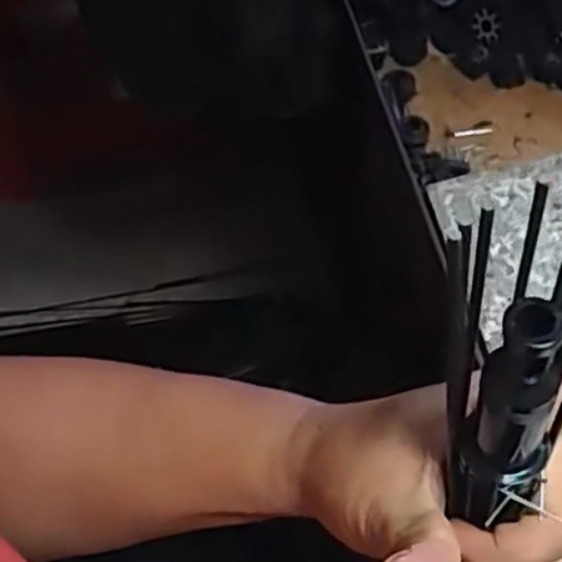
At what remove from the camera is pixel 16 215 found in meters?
1.52

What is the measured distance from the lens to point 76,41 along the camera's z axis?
1.30 m

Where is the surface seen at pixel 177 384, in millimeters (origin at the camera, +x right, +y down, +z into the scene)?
(-41, 43, 334)

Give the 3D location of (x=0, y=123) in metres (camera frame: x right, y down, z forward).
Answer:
(-0.463, -0.260, 1.428)

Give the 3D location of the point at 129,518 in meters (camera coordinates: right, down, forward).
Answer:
(-0.060, 0.096, 0.326)

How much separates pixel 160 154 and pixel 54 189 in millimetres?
218

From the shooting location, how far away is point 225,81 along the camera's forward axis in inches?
50.63

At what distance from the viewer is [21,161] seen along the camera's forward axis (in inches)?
57.75

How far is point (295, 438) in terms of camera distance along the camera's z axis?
0.28m

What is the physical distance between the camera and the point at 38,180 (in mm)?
1479

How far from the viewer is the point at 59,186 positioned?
1.48m

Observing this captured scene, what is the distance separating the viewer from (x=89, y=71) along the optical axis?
1340 mm

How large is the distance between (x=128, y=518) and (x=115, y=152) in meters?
1.17

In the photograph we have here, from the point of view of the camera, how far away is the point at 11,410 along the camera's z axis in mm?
340
